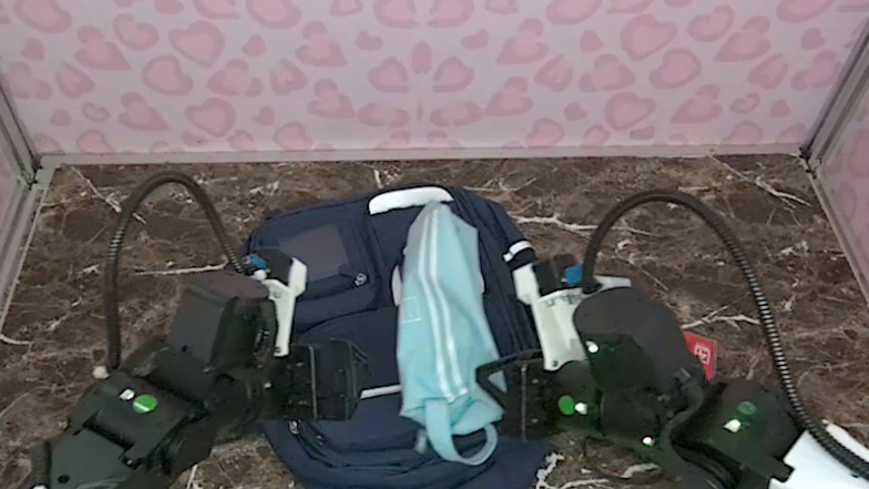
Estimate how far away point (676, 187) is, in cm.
118.5
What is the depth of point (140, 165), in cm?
123.4
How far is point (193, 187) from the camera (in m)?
0.66
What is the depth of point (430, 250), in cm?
80.5
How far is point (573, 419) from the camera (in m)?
0.65
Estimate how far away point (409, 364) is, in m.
0.79
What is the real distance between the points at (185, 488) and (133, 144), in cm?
56.5
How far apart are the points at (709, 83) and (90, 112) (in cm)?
89.4
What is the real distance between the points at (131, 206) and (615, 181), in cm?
79.9
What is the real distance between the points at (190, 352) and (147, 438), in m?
0.08
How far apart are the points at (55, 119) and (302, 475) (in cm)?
67.5
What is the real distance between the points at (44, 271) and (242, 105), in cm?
35.5
